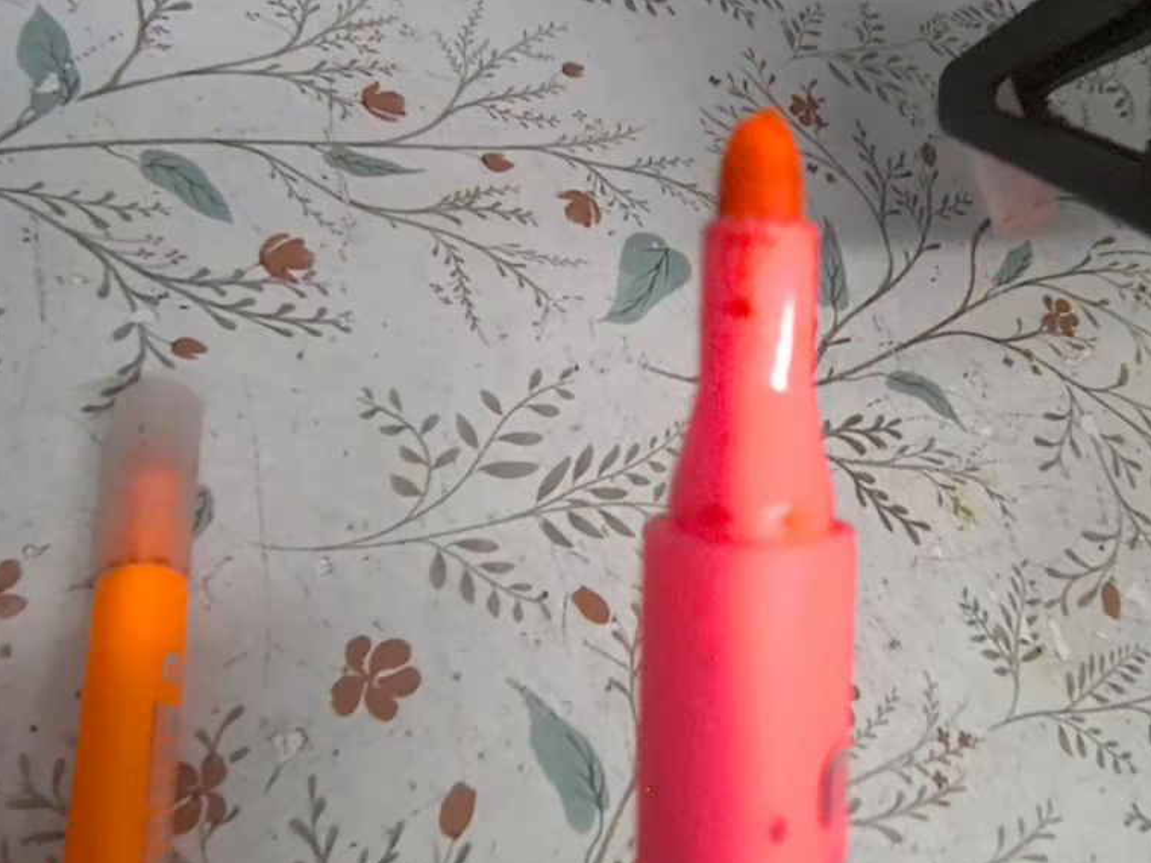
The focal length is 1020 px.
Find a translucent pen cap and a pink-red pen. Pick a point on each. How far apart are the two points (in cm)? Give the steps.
Translucent pen cap: pixel (159, 411), depth ≈ 19.8 cm
Pink-red pen: pixel (745, 557), depth ≈ 6.9 cm
Offset in the image plane ≈ 11.1 cm
Depth offset = 19.8 - 6.9 = 12.9 cm
Total distance = √(offset in the image plane² + depth offset²) = √(11.1² + 12.9²) = 17.0 cm
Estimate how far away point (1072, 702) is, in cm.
27.3
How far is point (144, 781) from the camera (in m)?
0.168
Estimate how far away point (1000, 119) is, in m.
0.234
